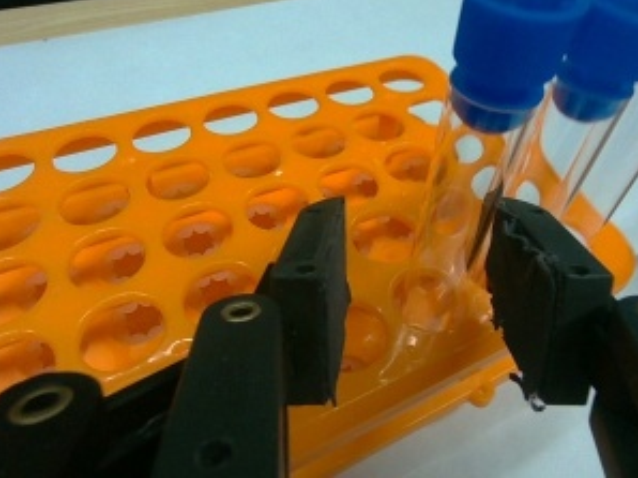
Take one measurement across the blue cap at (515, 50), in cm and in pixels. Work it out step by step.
True size ≈ 1.3 cm
Edge pixels: (457, 41), (558, 58)
Size in the image = √((558 − 457)² + (58 − 41)²) = 102 px
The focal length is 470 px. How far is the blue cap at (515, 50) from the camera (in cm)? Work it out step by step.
Depth = focal length × true size ÷ size in the image = 470 × 1.3 ÷ 102 = 6.0 cm
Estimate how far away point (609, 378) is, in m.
0.069
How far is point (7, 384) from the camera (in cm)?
10.4
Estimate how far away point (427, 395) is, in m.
0.108
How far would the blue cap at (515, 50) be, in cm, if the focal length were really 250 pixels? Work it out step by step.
Depth = focal length × true size ÷ size in the image = 250 × 1.3 ÷ 102 = 3.2 cm
